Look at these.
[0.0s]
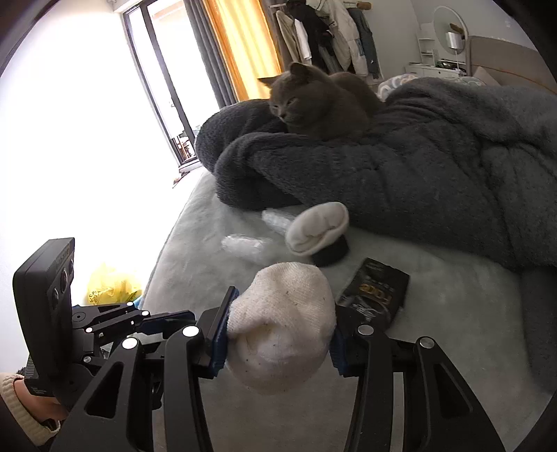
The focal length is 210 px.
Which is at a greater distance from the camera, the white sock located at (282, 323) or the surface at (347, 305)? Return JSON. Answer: {"estimate": "surface at (347, 305)"}
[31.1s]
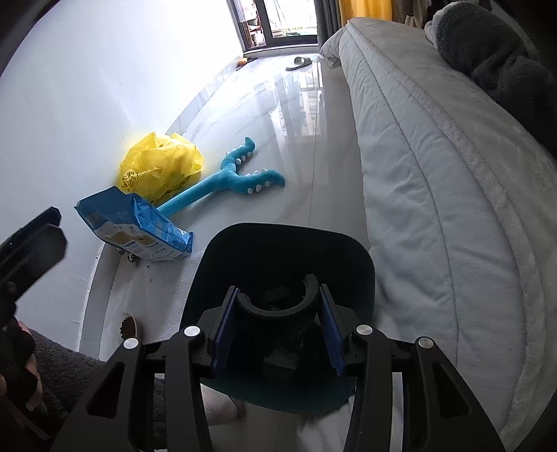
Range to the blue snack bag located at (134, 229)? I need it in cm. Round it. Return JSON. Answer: {"estimate_cm": 42}
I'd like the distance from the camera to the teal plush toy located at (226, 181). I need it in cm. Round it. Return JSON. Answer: {"estimate_cm": 67}
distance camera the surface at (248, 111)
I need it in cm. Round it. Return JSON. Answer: {"estimate_cm": 96}
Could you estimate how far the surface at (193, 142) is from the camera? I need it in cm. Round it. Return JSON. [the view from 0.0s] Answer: {"estimate_cm": 213}
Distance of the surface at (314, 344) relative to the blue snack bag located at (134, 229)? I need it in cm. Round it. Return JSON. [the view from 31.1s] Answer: {"estimate_cm": 48}
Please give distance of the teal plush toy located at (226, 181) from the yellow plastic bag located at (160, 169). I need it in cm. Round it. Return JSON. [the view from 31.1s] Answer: {"estimate_cm": 26}
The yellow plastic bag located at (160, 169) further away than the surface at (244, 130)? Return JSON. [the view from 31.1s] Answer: {"estimate": false}
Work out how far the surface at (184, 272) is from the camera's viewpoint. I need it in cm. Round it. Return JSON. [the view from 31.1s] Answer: {"estimate_cm": 59}
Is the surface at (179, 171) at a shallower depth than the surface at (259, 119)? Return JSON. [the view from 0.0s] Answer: {"estimate": false}
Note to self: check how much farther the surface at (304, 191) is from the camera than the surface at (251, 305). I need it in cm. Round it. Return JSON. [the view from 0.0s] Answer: {"estimate_cm": 19}
